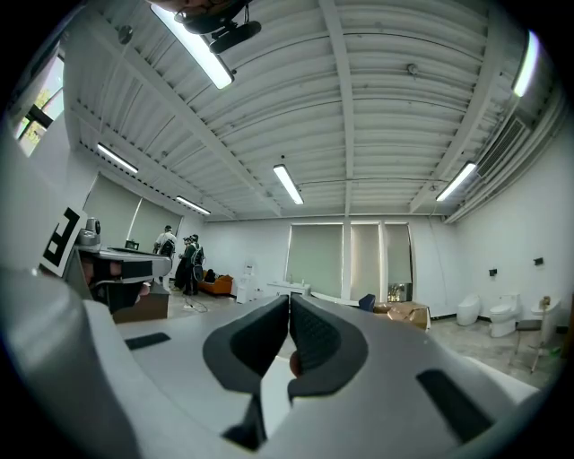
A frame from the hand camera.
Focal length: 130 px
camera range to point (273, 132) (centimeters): 175
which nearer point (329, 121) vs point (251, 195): point (329, 121)
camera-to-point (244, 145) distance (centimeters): 201
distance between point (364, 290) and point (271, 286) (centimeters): 246
